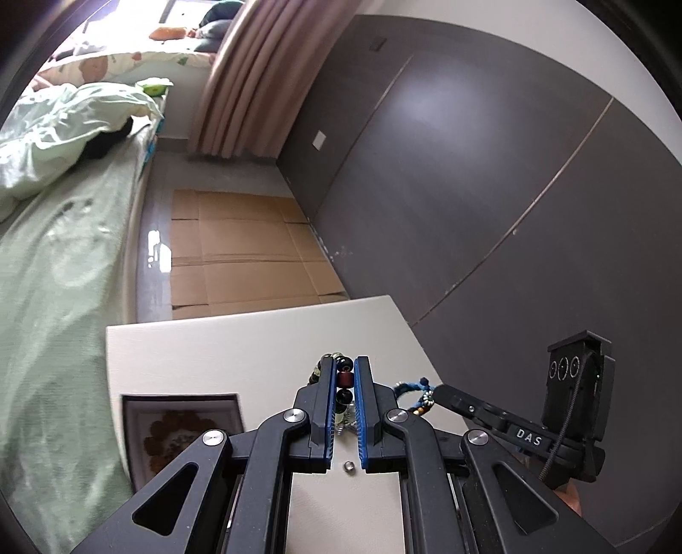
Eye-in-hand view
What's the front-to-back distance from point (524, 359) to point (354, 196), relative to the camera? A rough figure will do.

approximately 46 centimeters

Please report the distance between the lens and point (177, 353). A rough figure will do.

approximately 23 centimeters

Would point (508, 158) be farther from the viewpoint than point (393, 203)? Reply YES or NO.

NO

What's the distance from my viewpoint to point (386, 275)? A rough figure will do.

approximately 92 centimeters

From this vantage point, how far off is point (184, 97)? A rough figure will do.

approximately 92 centimeters

